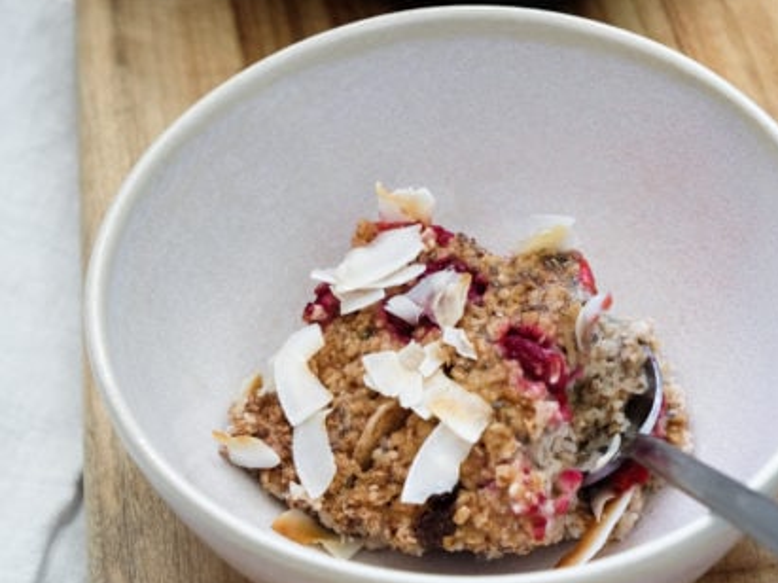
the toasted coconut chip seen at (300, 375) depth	493 mm.
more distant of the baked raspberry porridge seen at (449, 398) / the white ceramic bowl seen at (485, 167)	The white ceramic bowl.
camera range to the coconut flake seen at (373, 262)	500 mm.
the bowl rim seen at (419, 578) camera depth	434 mm.
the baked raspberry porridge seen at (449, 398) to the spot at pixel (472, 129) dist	91 mm.
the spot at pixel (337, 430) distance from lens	486 mm.
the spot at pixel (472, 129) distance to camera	542 mm.
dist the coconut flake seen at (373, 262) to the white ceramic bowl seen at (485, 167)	56 mm.
